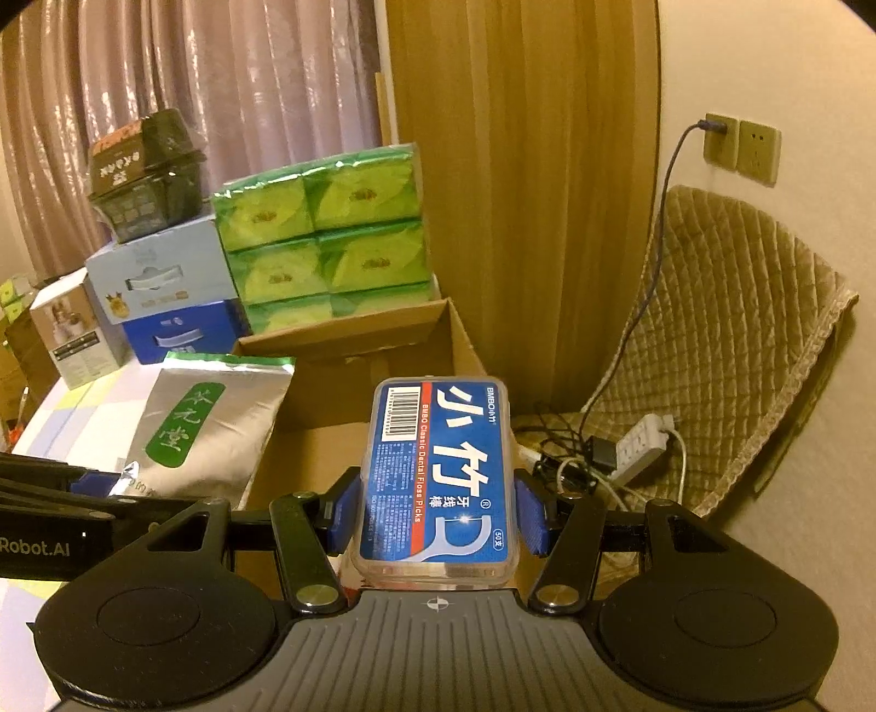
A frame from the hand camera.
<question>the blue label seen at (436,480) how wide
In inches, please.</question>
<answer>approximately 1.7 inches</answer>
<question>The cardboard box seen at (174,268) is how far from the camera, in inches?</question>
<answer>approximately 19.2 inches</answer>
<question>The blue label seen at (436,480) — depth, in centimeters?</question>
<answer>approximately 12.5 centimeters</answer>
